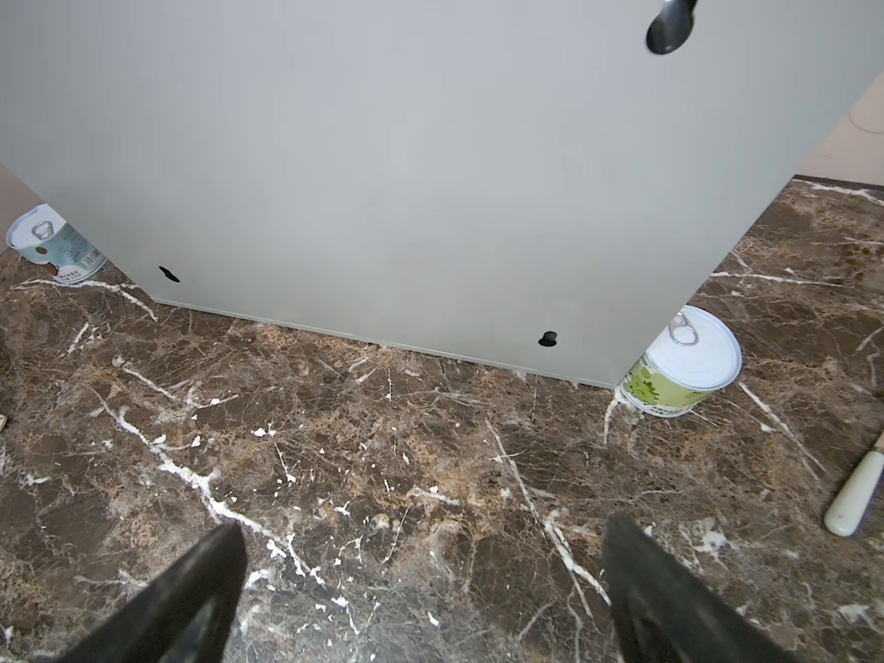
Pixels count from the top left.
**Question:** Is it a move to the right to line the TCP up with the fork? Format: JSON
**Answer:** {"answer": true}

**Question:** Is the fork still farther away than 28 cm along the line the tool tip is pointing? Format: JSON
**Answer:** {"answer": false}

